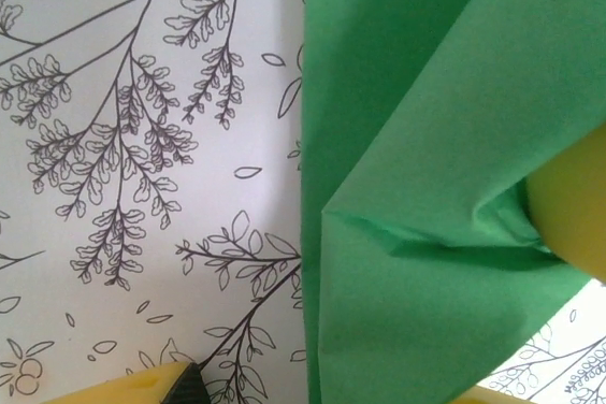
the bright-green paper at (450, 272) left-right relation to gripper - right
